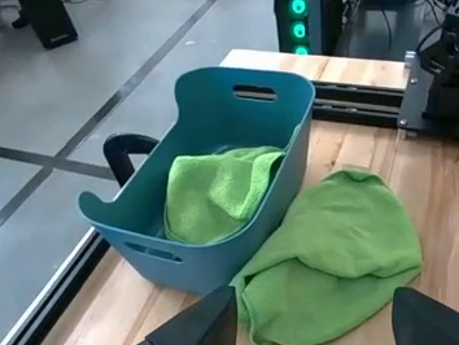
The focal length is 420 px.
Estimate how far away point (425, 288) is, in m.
0.441
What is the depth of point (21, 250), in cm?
167.6
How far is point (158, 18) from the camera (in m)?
3.038
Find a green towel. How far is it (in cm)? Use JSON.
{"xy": [323, 275], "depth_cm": 42.4}
